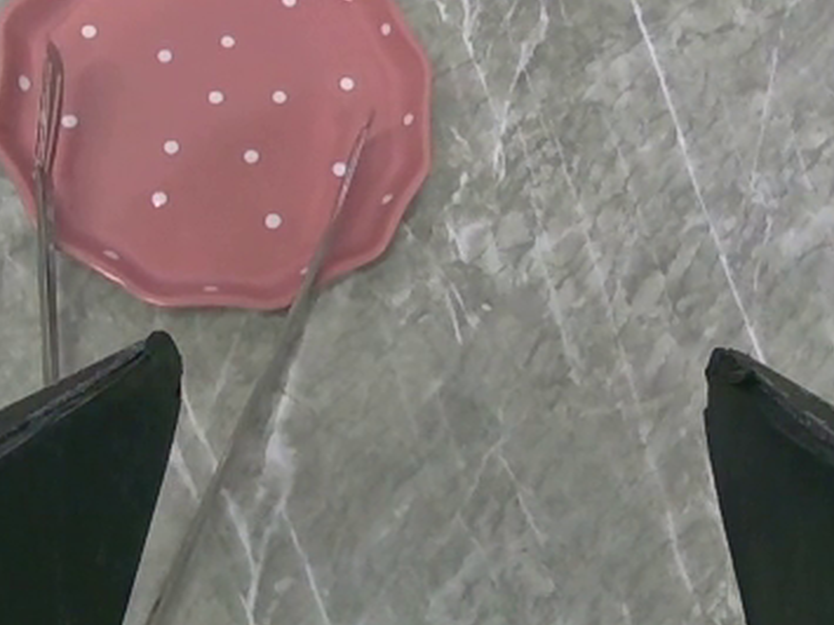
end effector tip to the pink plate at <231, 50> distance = 33 centimetres.
